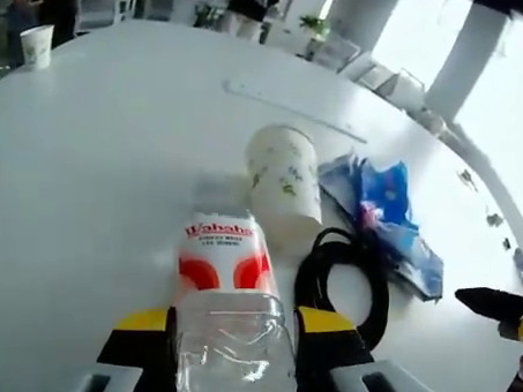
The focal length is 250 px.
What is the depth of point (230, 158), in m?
0.263
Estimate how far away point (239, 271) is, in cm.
11.5
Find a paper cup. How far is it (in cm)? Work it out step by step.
Pixel: (282, 157)
Opposite edges: (249, 191), (318, 185)
Apparent span = √((318 − 249)² + (191 − 185)²) = 69 px
Physical span ≈ 5.4 cm
Distance = focal length × physical span ÷ apparent span = 250 × 5.4 ÷ 69 = 19.6 cm
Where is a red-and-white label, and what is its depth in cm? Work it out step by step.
Pixel: (223, 255)
Opposite edges: (179, 258), (266, 253)
Apparent span = √((266 − 179)² + (258 − 253)²) = 87 px
Physical span ≈ 4.6 cm
Distance = focal length × physical span ÷ apparent span = 250 × 4.6 ÷ 87 = 13.2 cm
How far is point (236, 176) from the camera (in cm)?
24.6
